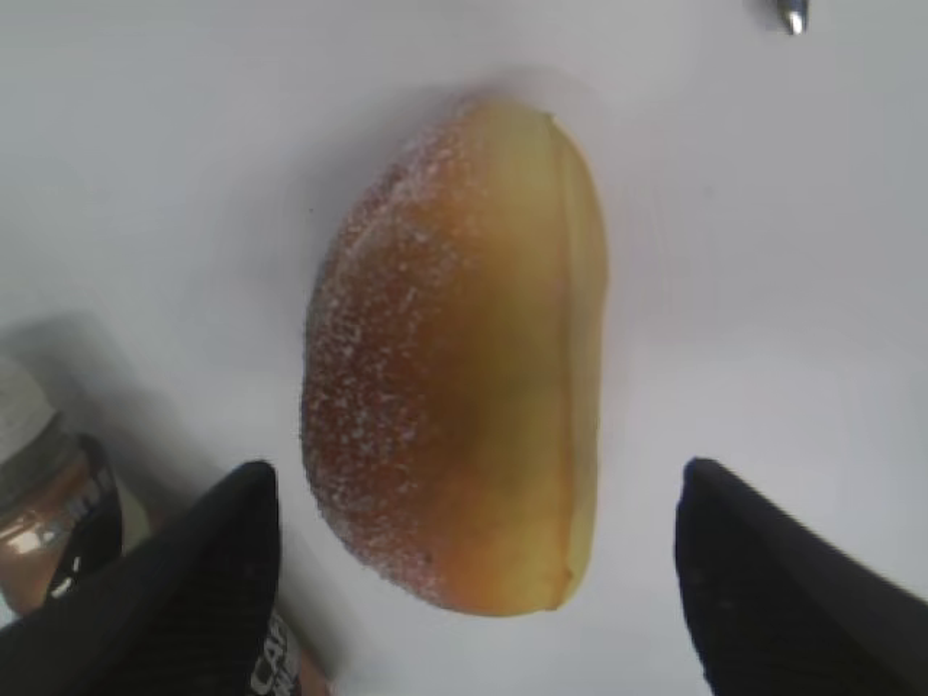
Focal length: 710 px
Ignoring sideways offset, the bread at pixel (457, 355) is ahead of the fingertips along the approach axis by 11 mm.
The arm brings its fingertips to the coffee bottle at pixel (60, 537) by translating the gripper 100 mm left, 37 mm down and 41 mm forward.
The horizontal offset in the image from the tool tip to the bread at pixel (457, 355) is 4 mm left.
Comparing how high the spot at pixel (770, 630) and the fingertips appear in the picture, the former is lower.
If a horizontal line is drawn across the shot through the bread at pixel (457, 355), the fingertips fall below it.
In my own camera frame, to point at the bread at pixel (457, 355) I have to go up.
